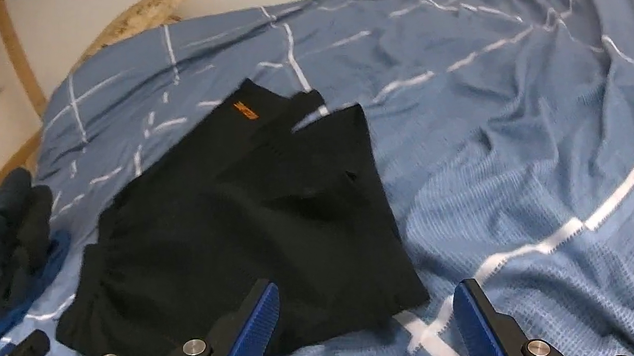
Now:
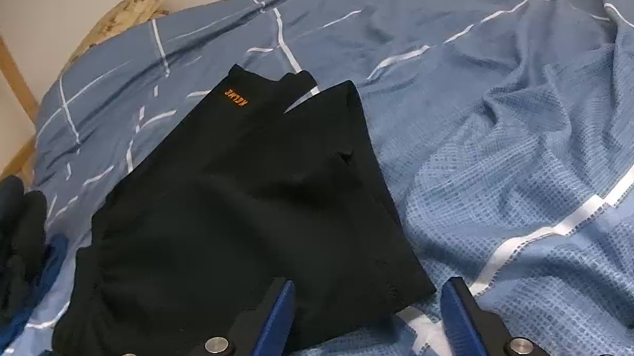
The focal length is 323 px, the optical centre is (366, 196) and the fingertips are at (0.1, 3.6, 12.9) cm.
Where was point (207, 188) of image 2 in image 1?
[218, 197]
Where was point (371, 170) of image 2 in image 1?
[375, 189]
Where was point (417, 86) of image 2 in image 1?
[421, 110]
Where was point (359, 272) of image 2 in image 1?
[362, 279]
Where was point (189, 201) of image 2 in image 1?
[200, 207]
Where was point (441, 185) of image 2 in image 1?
[437, 205]
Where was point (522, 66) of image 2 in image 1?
[519, 97]
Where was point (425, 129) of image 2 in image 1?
[425, 152]
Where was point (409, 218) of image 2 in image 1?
[408, 233]
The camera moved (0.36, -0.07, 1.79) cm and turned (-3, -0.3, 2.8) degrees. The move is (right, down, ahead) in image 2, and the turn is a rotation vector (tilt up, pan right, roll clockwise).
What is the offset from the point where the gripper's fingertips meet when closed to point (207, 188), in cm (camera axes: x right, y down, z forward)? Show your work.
Same point in image 1: (218, 197)
Lens distortion: too large to triangulate
Depth ≈ 24.0 cm
Right of the camera ≈ -12.9 cm
Down from the camera ≈ -0.6 cm
Offset = (right, down, depth) − fingertips = (-12.9, -0.6, 24.0) − (0.1, 3.6, 12.9) = (-13.0, -4.2, 11.1) cm
If I closed now, would that point be between the fingertips? no
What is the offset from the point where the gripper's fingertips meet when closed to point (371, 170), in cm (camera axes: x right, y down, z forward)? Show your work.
Same point in image 1: (375, 189)
Lens distortion: small
Without the rotation = (375, 189) rotated by (3, 0.3, -2.8) degrees = (376, 172)
Disparity in x = 376 − 371 = 5 px, too small to triangulate
Depth ≈ 19.0 cm
Right of the camera = (x − centre x) × depth ÷ focal length = (371 − 366) × 19.0 ÷ 323 = 0.3 cm
Down from the camera = (y − centre y) × depth ÷ focal length = (170 − 196) × 19.0 ÷ 323 = -1.5 cm
Offset = (right, down, depth) − fingertips = (0.3, -1.5, 19.0) − (0.1, 3.6, 12.9) = (0.2, -5.1, 6.1) cm
If I closed now, would that point be between the fingertips? no
